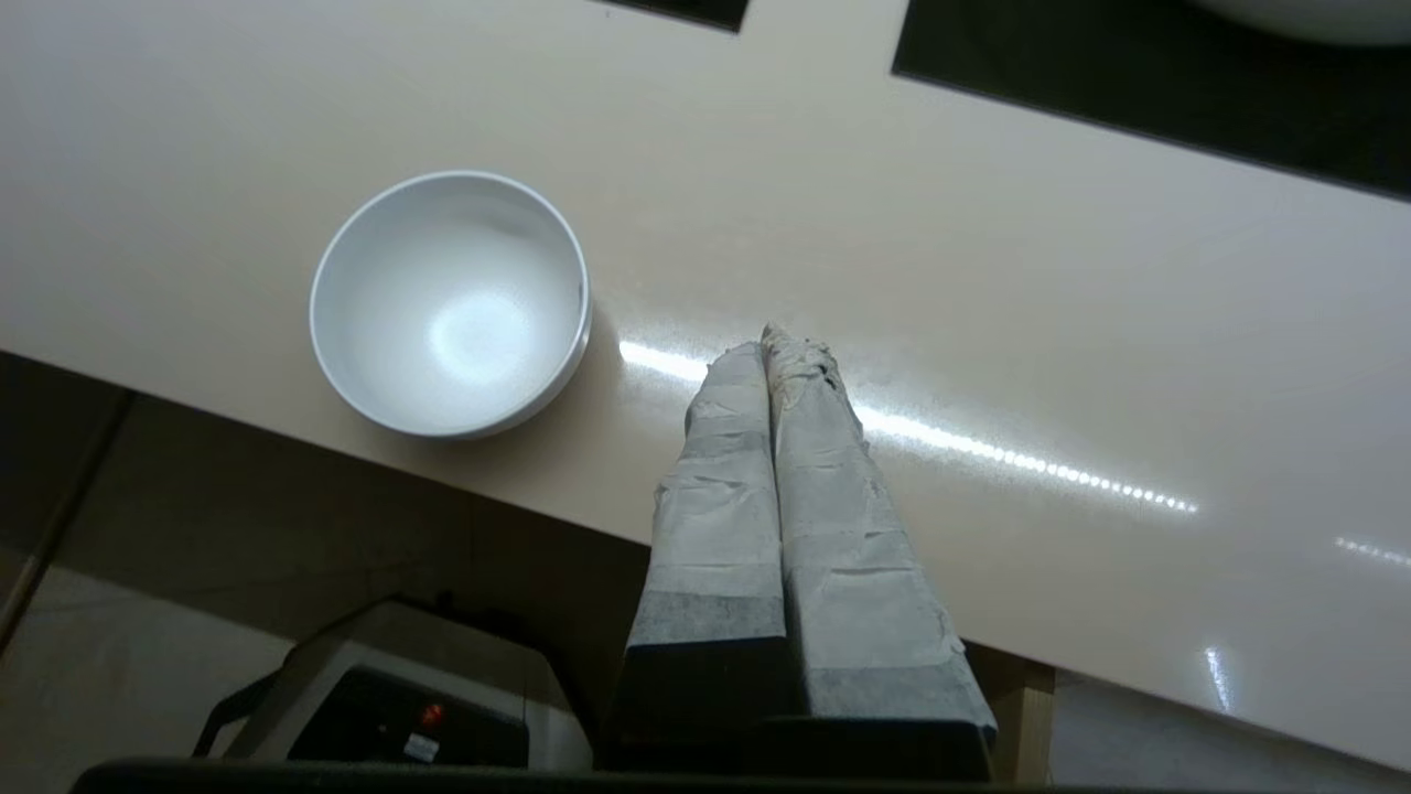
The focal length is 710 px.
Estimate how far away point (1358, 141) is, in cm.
37.9
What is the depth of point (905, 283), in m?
0.354
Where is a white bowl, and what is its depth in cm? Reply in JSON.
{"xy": [448, 301], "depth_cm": 33.1}
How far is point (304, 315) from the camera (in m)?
0.349
